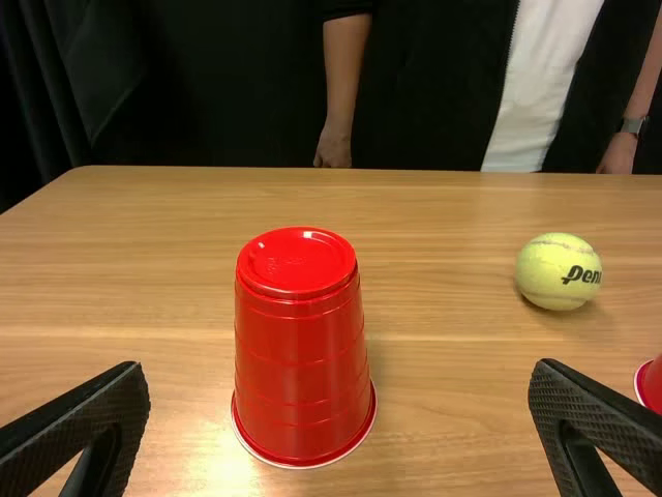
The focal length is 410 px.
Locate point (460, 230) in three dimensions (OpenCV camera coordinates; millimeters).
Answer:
(144, -18, 460)

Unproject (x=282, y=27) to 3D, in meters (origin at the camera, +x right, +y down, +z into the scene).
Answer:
(-0.072, -0.306, 0.562)

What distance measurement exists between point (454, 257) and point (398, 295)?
91mm

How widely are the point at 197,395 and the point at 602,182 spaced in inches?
23.98

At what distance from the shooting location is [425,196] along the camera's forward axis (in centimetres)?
53.5

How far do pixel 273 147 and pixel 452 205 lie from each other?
298 millimetres

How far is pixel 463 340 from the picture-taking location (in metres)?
0.31

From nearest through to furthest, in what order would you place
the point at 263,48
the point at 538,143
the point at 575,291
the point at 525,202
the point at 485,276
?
the point at 575,291 < the point at 485,276 < the point at 525,202 < the point at 263,48 < the point at 538,143

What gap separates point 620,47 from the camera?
21.76 inches

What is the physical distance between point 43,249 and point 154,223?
4.33 inches

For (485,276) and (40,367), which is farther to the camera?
(485,276)

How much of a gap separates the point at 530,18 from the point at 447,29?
108mm

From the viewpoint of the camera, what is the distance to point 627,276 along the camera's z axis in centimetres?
38.8

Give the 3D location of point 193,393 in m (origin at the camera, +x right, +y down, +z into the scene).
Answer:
(-0.094, 0.098, 0.268)

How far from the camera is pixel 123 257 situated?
405 millimetres

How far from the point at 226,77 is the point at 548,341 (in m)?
0.54

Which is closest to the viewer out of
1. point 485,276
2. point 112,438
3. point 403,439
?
point 112,438

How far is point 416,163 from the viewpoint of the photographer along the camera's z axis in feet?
2.11

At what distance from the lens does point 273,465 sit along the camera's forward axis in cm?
22.8

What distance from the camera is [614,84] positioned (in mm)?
574

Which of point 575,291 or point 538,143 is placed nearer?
point 575,291

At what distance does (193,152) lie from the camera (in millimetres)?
654
